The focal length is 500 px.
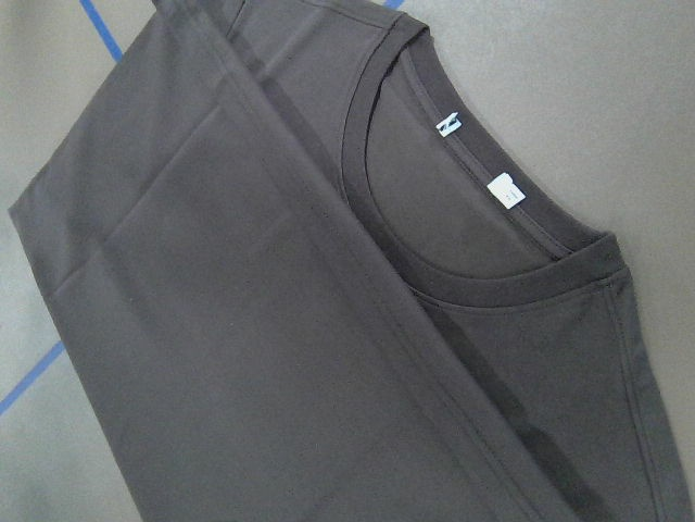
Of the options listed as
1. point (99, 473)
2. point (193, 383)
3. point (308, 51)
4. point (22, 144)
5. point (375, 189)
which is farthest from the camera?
point (22, 144)

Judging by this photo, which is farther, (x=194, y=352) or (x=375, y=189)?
(x=194, y=352)

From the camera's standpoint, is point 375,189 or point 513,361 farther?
point 375,189

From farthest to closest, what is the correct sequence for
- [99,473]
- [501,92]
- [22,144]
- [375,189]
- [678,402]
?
[22,144] → [99,473] → [375,189] → [501,92] → [678,402]

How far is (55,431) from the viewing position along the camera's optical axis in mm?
433

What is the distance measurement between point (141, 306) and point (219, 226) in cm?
9.6

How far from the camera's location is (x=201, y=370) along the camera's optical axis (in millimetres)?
372

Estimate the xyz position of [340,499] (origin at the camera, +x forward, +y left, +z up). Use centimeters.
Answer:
(31.8, 0.5, -15.2)

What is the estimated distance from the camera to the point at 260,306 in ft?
1.160

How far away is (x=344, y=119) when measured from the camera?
1.100 feet

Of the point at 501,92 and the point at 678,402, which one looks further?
the point at 501,92

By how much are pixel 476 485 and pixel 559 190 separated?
0.171m

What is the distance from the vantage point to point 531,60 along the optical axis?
289 mm

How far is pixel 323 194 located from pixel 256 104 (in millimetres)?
90

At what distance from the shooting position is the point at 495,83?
0.296m

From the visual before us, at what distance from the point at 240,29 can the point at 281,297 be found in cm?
20.4

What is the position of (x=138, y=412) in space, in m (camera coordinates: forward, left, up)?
(0.394, 0.165, -0.120)

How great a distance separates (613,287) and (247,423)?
24.8 cm

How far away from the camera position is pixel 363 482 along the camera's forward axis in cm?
31.2

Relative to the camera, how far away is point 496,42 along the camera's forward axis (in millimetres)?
298

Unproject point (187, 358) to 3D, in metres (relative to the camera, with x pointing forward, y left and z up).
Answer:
(0.378, 0.121, -0.074)

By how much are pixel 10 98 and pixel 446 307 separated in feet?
1.567

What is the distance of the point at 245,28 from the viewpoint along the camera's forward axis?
0.375m
